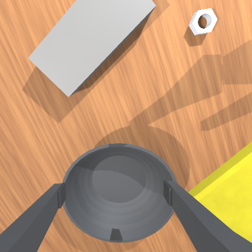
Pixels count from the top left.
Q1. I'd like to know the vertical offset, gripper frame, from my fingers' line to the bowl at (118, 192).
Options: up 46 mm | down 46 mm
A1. down 46 mm

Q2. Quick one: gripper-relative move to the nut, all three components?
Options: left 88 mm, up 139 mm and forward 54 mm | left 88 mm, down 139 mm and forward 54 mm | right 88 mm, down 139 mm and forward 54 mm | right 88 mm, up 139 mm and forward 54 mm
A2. right 88 mm, up 139 mm and forward 54 mm

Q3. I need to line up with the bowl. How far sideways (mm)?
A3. Right 6 mm

